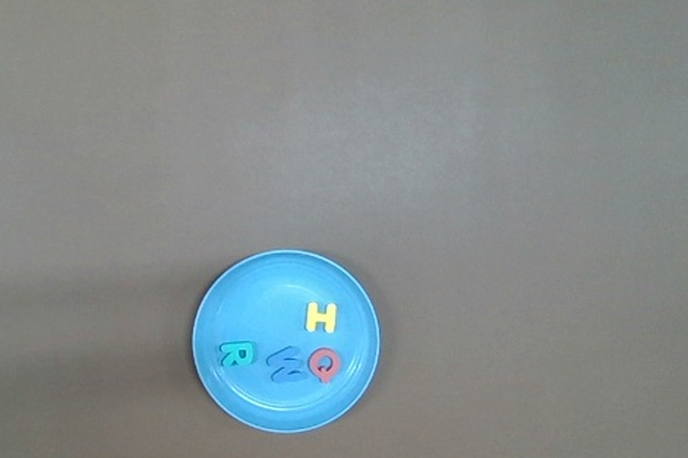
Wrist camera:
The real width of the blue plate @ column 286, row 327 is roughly 20 cm.
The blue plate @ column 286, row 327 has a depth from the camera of 62 cm.
